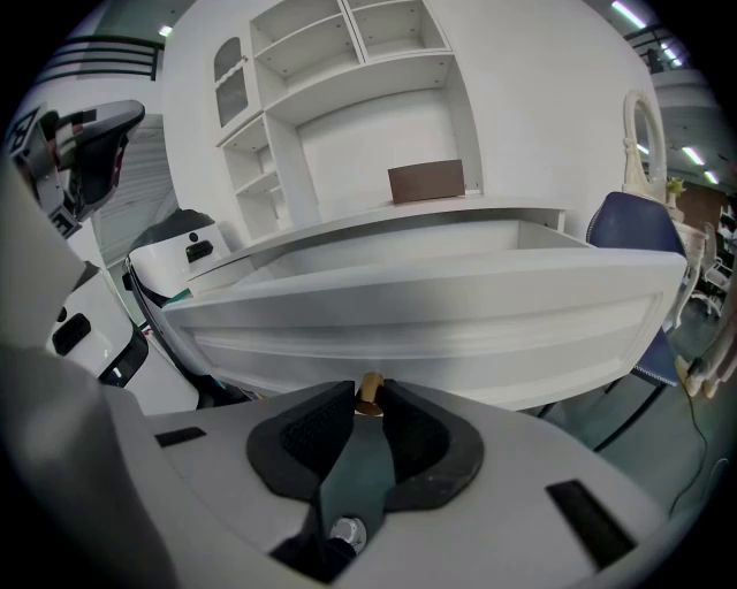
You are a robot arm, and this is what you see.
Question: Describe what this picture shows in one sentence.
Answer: A robot gripper holds the brass knob of a white drawer in a desk with shelves above it, with a brown box on the desktop and a dark blue chair to the right.

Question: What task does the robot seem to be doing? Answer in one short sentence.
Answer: It seems to be pulling or pushing a desk drawer by its knob.

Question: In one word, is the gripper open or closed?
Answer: Closed

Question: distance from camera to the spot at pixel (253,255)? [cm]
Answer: 32 cm

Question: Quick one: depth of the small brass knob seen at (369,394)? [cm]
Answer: 10 cm

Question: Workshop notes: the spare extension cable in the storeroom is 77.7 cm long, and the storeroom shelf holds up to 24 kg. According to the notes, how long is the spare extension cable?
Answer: 77.7 cm

